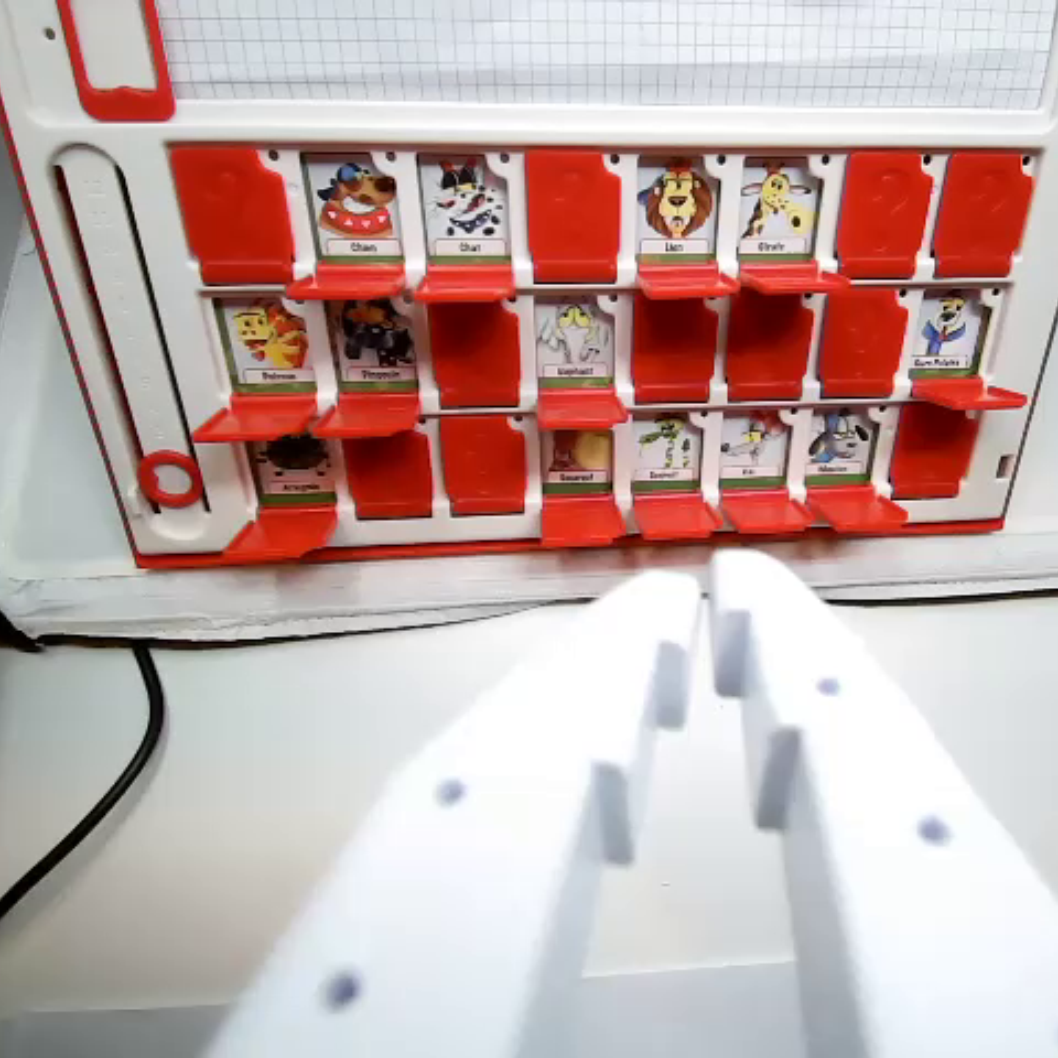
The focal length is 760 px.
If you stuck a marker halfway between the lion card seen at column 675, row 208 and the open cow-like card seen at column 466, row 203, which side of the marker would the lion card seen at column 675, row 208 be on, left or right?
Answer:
Right.
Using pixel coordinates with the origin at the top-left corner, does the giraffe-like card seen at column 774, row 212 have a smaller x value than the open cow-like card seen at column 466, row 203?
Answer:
No.
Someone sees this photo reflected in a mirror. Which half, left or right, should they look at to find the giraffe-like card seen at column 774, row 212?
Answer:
Left.
